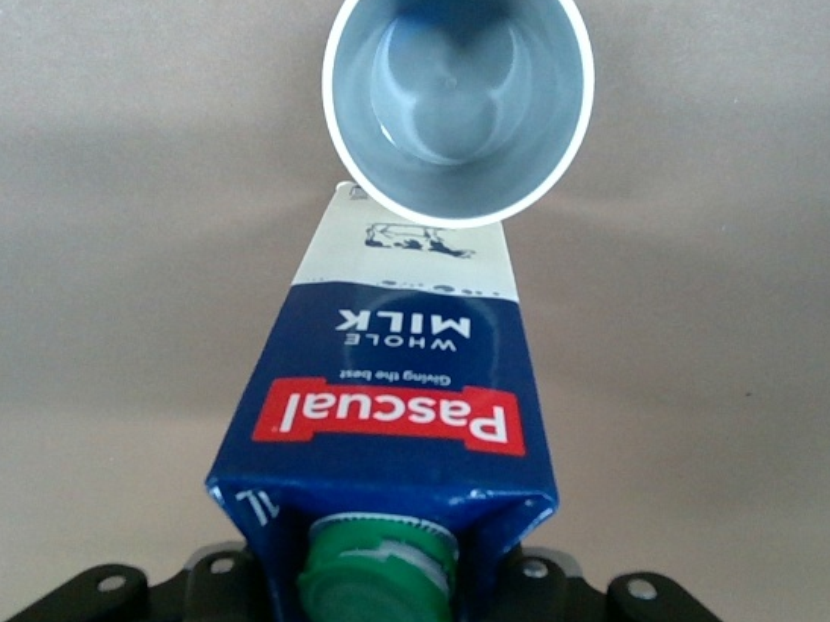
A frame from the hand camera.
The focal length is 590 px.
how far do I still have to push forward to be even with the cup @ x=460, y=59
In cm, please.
About 10.8 cm.

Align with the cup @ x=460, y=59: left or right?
Right.

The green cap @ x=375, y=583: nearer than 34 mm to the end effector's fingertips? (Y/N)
N.

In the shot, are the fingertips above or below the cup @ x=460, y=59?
Below.

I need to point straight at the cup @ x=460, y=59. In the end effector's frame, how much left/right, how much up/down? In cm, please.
2.4 cm to the right, 16.6 cm up.

